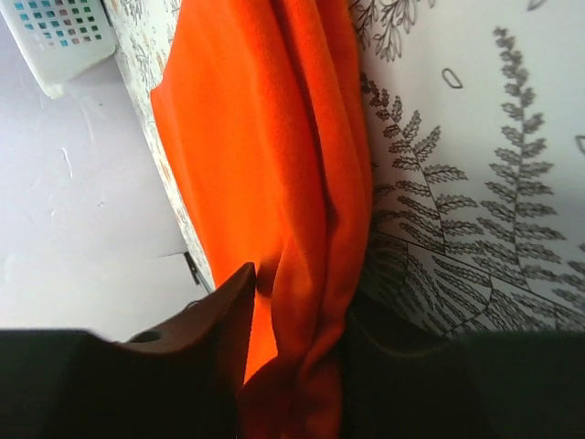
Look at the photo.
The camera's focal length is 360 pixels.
[request] Which has the lower depth value, pixel x=209, y=238 or pixel x=266, y=142?
[reply] pixel x=266, y=142
[request] Tell me how far into the scene pixel x=291, y=369 sits, measured from the camera. Use cm. A rough figure will do. Spell it out.
[reply] eleven centimetres
[request] Distance between pixel x=315, y=310 and pixel x=291, y=369 please
Use cm. A rough figure will do. Spell it out.
[reply] two centimetres
[request] Estimate, in the real 3D scene, the distance from pixel x=209, y=238 to pixel x=42, y=414. Use cm. A rough figure will do. Spell it out.
[reply] nineteen centimetres
[request] How much is the distance from pixel x=228, y=106 to pixel x=266, y=142 (cm)? A rough figure will do. Spell it out.
[reply] five centimetres
[request] Determine whether pixel x=42, y=414 is positioned at a distance of less than 1 centimetre from the camera. Yes or no?
[reply] no
